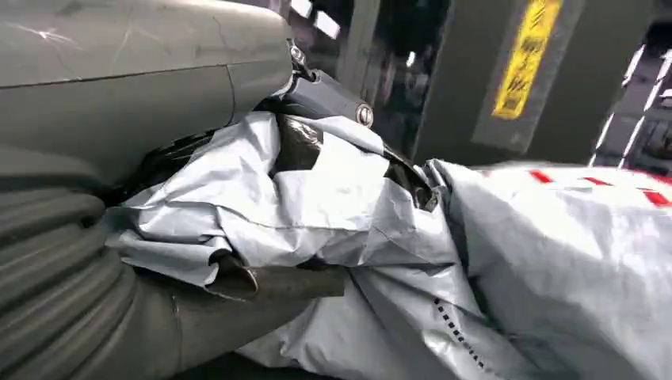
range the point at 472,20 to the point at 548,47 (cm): 6.3
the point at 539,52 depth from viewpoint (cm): 26.5
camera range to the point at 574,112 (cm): 27.1
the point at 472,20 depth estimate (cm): 27.0
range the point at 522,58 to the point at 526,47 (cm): 0.8
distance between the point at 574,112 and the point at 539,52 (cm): 5.7
